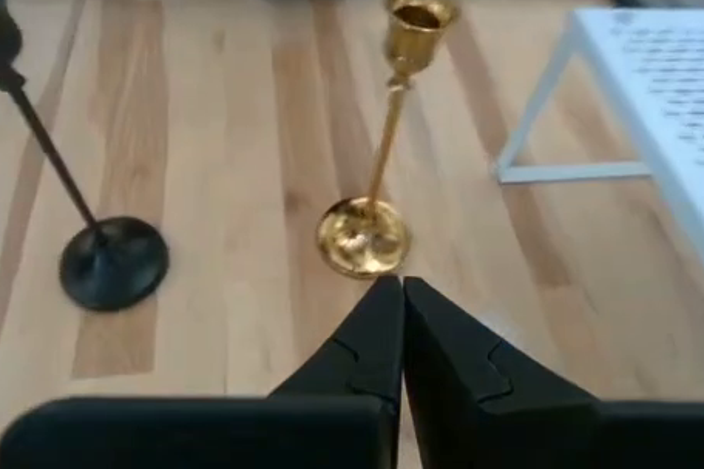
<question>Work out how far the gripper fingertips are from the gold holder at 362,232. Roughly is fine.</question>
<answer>I estimate 25 centimeters.</answer>
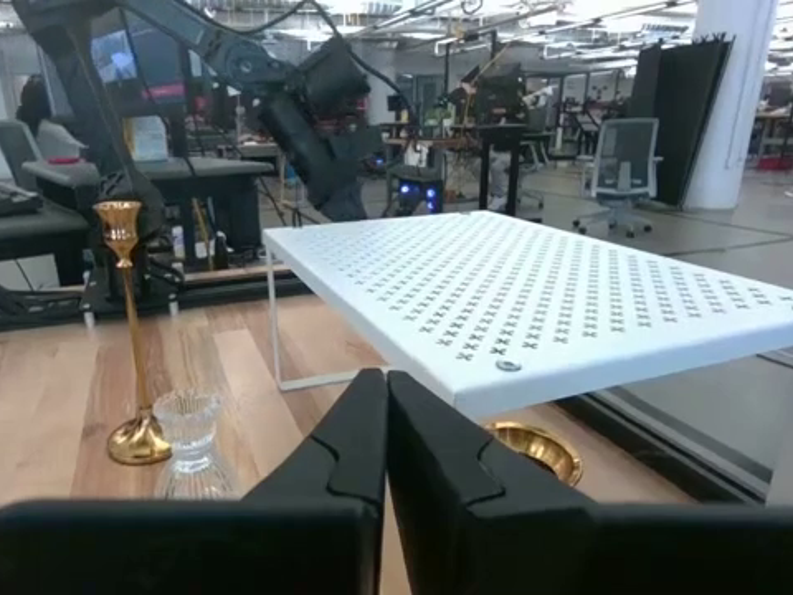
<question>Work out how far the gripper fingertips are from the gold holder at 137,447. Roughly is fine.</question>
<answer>I estimate 36 centimeters.</answer>
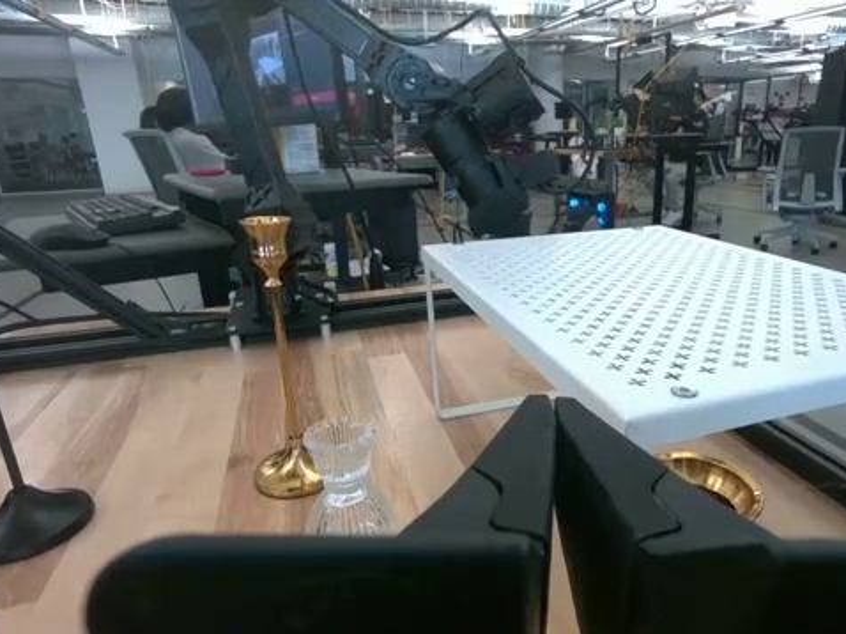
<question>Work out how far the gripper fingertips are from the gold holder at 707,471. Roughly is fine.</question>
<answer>I estimate 34 centimeters.</answer>
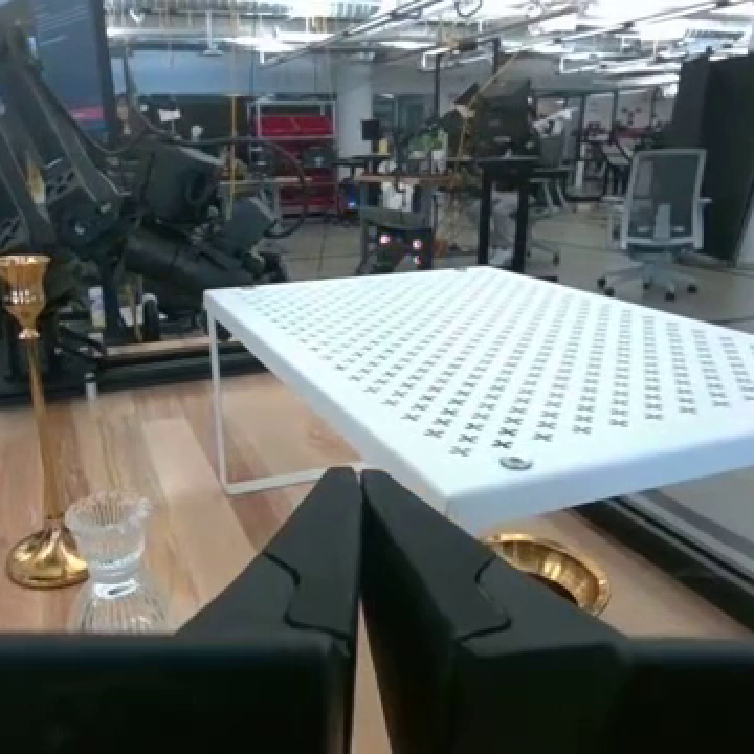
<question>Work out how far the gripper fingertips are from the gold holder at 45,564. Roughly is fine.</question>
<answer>I estimate 36 centimeters.</answer>
